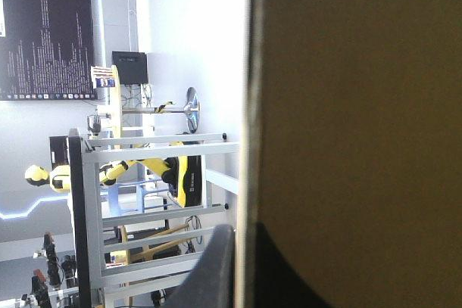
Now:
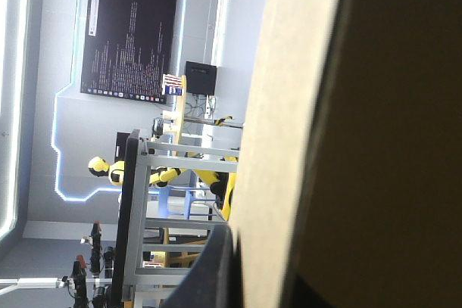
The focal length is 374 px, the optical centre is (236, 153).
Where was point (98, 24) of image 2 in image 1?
[6, 23]
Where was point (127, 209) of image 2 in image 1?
[81, 213]
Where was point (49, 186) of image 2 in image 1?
out of view
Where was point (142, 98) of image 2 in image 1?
[70, 96]
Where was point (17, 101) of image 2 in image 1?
out of view
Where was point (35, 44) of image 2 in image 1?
out of view
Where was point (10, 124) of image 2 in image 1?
out of view
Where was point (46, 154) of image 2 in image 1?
out of view
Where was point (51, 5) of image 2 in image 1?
out of view
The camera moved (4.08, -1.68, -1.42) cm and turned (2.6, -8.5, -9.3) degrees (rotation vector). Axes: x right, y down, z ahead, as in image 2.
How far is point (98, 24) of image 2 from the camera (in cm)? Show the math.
In image 1: (6, 23)
Lens distortion: small
Without the rotation = (6, 23) rotated by (-2.6, 8.5, 9.3) degrees = (99, 22)
Disparity in y = 22 - 24 = -2 px, too small to triangulate
Depth ~ 618.2 cm
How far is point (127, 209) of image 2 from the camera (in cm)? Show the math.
In image 1: (81, 213)
Lens distortion: small
Without the rotation = (81, 213) rotated by (-2.6, 8.5, 9.3) degrees = (133, 207)
Disparity in x = 133 - 127 = 6 px, too small to triangulate
Depth ~ 196.7 cm
